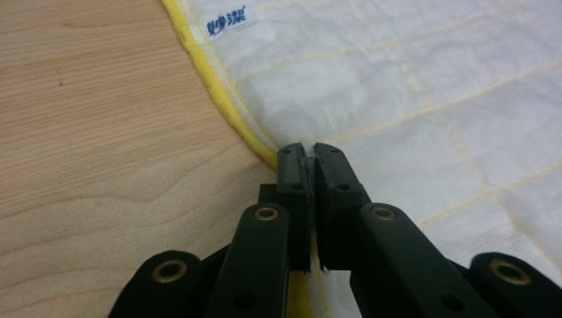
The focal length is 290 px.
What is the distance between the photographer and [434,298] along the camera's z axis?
0.046 m

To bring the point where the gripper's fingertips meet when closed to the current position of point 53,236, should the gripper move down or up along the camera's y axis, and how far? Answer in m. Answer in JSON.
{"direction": "down", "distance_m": 0.020}

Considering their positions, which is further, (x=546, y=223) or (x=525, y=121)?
(x=525, y=121)

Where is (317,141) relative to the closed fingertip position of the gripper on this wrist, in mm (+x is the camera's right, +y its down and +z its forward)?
(5, -15, 1)

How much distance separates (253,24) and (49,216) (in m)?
0.130

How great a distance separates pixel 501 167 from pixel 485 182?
1.3 cm

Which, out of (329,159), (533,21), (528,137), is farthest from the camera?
(533,21)

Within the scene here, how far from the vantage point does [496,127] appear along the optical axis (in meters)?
0.141

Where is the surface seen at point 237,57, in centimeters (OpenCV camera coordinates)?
(-2.2, -5.2, 14.8)

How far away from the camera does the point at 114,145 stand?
12.0 cm

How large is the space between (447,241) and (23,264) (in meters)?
0.155

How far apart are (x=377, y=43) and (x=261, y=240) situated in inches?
5.61

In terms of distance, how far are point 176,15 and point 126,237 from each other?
0.118 m

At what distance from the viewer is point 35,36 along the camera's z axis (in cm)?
14.3

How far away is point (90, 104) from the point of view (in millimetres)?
128

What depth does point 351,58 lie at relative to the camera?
153mm

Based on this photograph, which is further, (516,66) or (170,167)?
(516,66)

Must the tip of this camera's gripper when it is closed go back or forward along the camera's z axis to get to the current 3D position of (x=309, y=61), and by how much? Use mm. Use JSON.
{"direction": "forward", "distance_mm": 35}

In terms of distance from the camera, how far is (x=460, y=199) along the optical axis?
0.122 m

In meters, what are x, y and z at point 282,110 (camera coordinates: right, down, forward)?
(0.001, -0.020, 0.120)

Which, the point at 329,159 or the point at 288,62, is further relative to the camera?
the point at 288,62

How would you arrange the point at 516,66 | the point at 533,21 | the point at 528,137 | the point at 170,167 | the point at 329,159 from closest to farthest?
the point at 329,159 → the point at 170,167 → the point at 528,137 → the point at 516,66 → the point at 533,21

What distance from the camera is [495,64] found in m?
0.162

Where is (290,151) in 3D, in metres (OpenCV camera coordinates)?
(0.003, -0.003, 0.099)

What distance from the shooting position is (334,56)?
0.501ft

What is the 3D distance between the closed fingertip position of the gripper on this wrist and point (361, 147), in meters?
0.034
